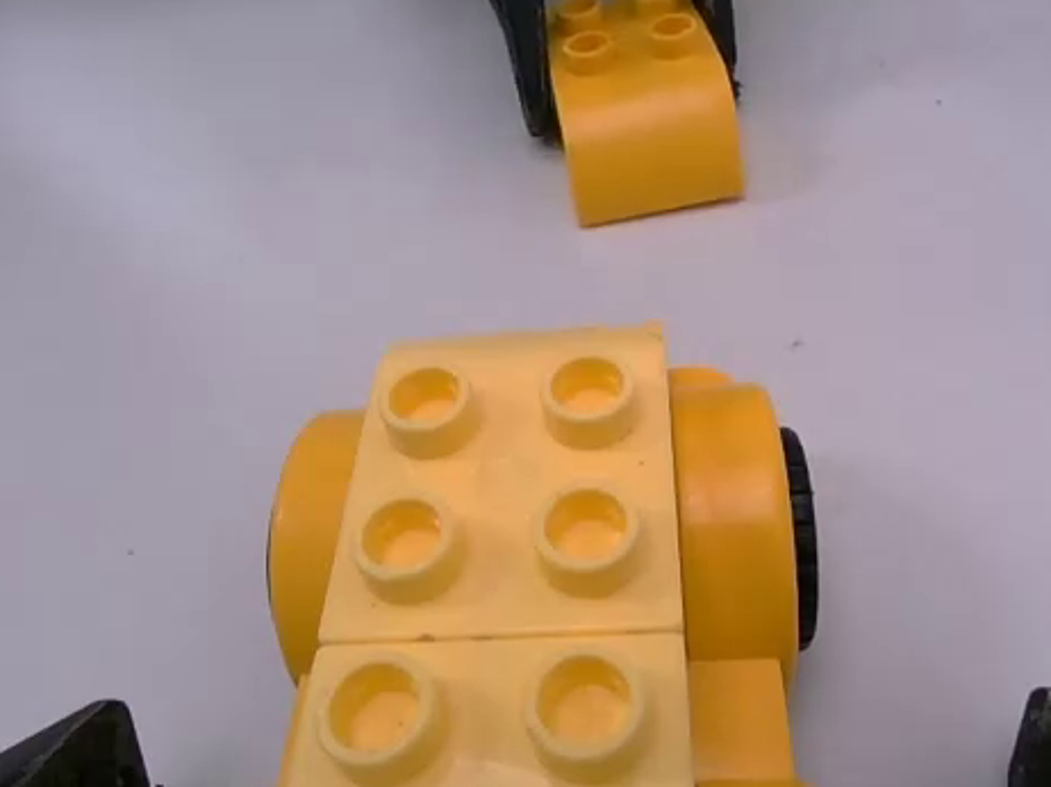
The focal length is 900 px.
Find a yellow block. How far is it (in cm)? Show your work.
Location: (640, 73)
Edge pixels: (557, 115), (729, 81)
Apparent size = √((729 − 557)² + (115 − 81)²) = 175 px
True size ≈ 3.2 cm
Distance from the camera = focal length × true size / apparent size = 900 × 3.2 / 175 = 16.5 cm
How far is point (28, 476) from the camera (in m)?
0.148
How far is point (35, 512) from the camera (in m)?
0.143
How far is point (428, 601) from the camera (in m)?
0.077
